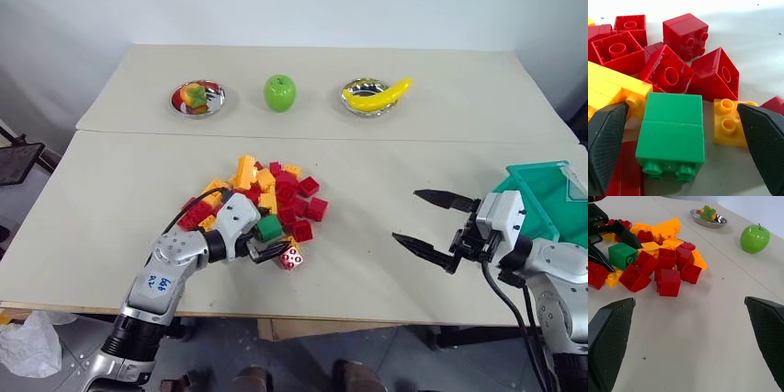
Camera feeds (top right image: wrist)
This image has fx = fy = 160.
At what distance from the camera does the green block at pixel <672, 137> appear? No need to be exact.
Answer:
8 centimetres.
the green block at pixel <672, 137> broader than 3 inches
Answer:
Nope
